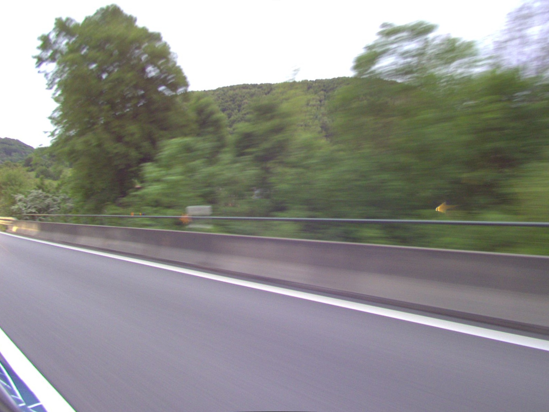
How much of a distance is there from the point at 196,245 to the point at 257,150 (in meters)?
12.5

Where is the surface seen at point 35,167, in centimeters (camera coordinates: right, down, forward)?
(-2030, -317, 2935)

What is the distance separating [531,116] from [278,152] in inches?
826

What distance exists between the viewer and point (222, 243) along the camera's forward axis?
7962 millimetres

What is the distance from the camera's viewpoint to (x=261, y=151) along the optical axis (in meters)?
20.5

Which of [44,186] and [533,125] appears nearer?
[533,125]

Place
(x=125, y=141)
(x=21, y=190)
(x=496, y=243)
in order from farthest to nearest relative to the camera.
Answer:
(x=21, y=190)
(x=125, y=141)
(x=496, y=243)

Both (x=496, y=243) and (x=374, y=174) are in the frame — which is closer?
(x=496, y=243)

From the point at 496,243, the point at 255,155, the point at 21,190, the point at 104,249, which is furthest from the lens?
the point at 21,190

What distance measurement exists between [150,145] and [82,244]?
15.6 metres

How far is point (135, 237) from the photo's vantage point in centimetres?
1092

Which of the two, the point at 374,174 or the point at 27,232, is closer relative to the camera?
the point at 374,174

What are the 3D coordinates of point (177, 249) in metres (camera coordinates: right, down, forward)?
(-2.57, 1.12, 9.16)

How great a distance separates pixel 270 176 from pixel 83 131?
15.1 meters

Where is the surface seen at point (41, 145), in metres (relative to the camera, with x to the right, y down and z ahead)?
(-20.02, -5.09, 29.65)

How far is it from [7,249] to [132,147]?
43.1 feet

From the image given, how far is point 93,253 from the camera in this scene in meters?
11.5

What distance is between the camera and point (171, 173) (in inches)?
657

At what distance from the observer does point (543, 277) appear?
3973mm

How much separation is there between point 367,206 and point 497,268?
487 inches

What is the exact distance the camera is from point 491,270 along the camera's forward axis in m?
4.32

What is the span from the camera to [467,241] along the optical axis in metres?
13.4

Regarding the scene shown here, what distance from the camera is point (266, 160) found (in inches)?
818
